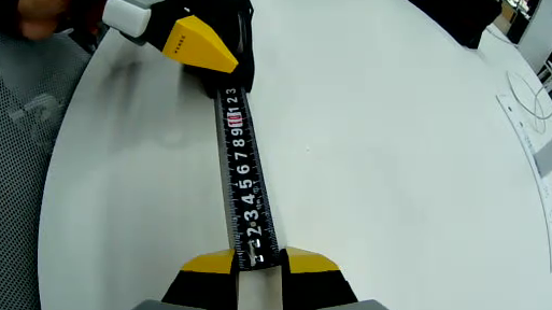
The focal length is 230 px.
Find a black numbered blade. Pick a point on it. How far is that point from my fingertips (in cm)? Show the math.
Where the fingertips would meet: pixel (259, 247), depth ≈ 12.5 cm
Black numbered blade: pixel (248, 209), depth ≈ 12.5 cm
Forward = object depth - fingertip depth = 12.5 - 12.5 = 0.0 cm
Right of the fingertips ≈ -0.7 cm
Down from the fingertips ≈ -2.5 cm
Straight-line distance = √(forward² + right² + down²) = √(0.0² + (-0.7)² + (-2.5)²) = 2.6 cm
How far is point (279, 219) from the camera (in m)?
0.14
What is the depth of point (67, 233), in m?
0.13
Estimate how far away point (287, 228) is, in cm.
13.1
